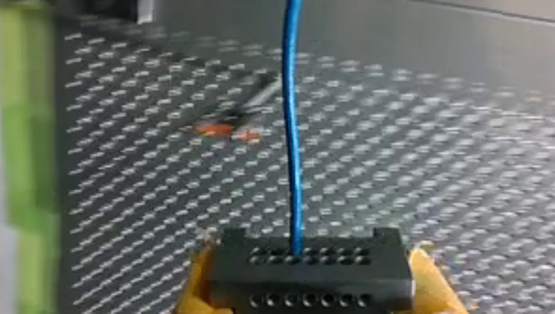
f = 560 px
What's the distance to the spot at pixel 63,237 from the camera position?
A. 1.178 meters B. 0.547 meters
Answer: B
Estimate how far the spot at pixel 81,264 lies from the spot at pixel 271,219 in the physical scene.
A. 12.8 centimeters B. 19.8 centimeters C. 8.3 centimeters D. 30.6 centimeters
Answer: B
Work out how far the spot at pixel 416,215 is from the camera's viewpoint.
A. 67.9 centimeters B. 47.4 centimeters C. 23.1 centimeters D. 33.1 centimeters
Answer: B
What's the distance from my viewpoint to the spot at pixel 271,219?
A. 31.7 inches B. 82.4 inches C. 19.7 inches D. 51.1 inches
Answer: C
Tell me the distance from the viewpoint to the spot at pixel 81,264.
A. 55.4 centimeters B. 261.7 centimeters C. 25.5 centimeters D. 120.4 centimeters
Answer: A
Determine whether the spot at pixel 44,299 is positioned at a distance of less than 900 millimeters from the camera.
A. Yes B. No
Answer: A
